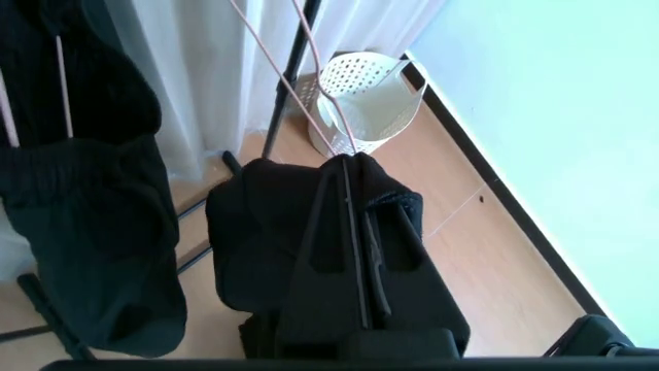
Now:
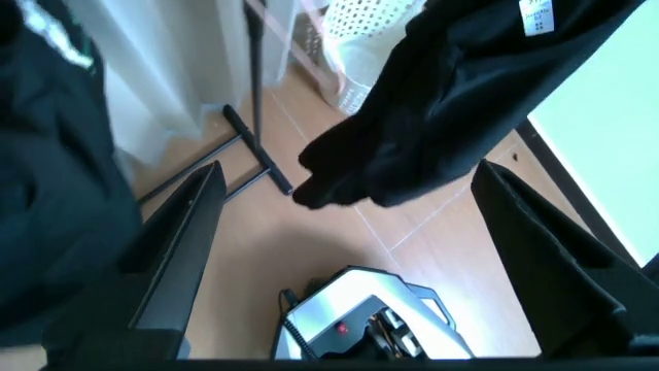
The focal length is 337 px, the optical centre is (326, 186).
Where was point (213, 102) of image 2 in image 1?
[215, 149]
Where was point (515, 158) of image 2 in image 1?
[481, 200]
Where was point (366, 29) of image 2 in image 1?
[351, 87]
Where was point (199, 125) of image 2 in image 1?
[200, 169]
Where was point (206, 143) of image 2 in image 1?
[206, 185]
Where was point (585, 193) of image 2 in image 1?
[542, 230]
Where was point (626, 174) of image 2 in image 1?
[573, 213]
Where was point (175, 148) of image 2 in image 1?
[176, 190]
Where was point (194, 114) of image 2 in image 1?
[199, 159]
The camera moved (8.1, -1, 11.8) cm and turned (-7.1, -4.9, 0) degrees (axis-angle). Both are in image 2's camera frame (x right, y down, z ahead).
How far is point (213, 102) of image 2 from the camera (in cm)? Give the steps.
Match in image 1: (215, 149)
Lens distortion: small
Without the rotation = (215, 149) rotated by (7.1, 4.9, 0) degrees = (244, 107)
Shift in x = 244 - 213 = 31 px
Pixels from centre = 244 - 326 = -82 px
Depth = (focal length * move right - pixels from centre * move ahead) / shift = (337 * 8.1 - (-82) * 11.8) / 31 = (2729.7 - (-967.6)) / 31 = 3697.3 / 31 = 119.3 cm
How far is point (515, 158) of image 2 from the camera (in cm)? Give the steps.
Match in image 1: (481, 200)
Lens distortion: small
Without the rotation = (481, 200) rotated by (7.1, 4.9, 0) degrees = (518, 158)
Shift in x = 518 - 515 = 3 px, too small to triangulate
Estimated depth ~ 146.6 cm
